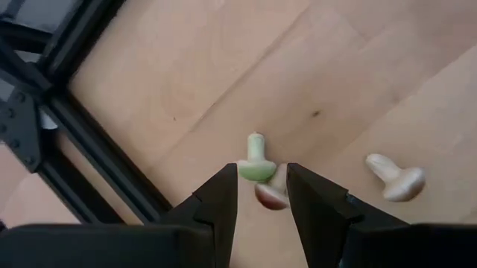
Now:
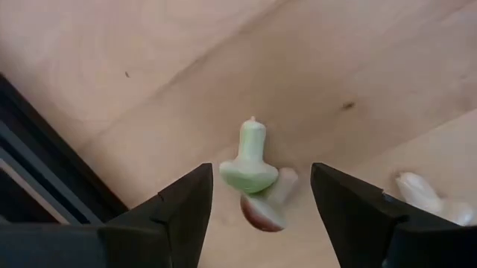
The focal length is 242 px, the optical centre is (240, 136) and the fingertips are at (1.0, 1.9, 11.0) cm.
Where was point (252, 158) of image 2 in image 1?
[256, 156]
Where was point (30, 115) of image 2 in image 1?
[119, 154]
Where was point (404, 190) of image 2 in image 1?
[372, 167]
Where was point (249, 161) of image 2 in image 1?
[254, 158]
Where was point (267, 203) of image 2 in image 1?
[271, 187]
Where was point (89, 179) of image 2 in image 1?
[152, 190]
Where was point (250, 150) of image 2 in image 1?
[255, 153]
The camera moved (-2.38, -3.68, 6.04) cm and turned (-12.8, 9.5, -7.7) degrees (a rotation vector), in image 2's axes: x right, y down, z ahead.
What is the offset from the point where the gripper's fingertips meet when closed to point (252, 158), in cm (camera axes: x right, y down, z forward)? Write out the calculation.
Same point in image 1: (256, 156)
Lens distortion: small
With the camera's turn undone = (256, 156) rotated by (12.8, -9.5, 7.7) degrees = (217, 101)
Disparity in y = 101 − 158 = -57 px
Pixels from centre = 101 − 136 = -35 px
Depth = (focal length × move down − pixels from centre × move ahead) ÷ disparity = (242 × (-3.68) − (-35) × 6.04) ÷ (-57) = (-890.56 − (-211.4)) ÷ (-57) = -679.16 ÷ (-57) = 11.9 cm
Right of the camera = (x − centre x) × depth ÷ focal length = (252 − 240) × 11.9 ÷ 242 = 0.6 cm
Down from the camera = (y − centre y) × depth ÷ focal length = (158 − 136) × 11.9 ÷ 242 = 1.1 cm
From the fingertips = (right, down, depth) − fingertips = (0.6, 1.1, 11.9) − (1.0, 1.9, 11.0) = (-0.4, -0.8, 0.9) cm
Is that point where the fingertips would close? maybe
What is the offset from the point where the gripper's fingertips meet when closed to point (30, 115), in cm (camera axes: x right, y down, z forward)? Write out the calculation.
Same point in image 1: (119, 154)
Lens distortion: small
With the camera's turn undone = (119, 154) rotated by (12.8, -9.5, 7.7) degrees = (63, 77)
Disparity in y = 77 − 115 = -38 px
Pixels from centre = 77 − 136 = -59 px
Depth = (focal length × move down − pixels from centre × move ahead) ÷ disparity = (242 × (-3.68) − (-59) × 6.04) ÷ (-38) = (-890.56 − (-356.36)) ÷ (-38) = -534.2 ÷ (-38) = 14.1 cm
Right of the camera ≈ -12.4 cm
Down from the camera ≈ -1.2 cm
From the fingertips = (right, down, depth) − fingertips = (-12.4, -1.2, 14.1) − (1.0, 1.9, 11.0) = (-13.4, -3.1, 3.1) cm
Is that point where the fingertips would close? no
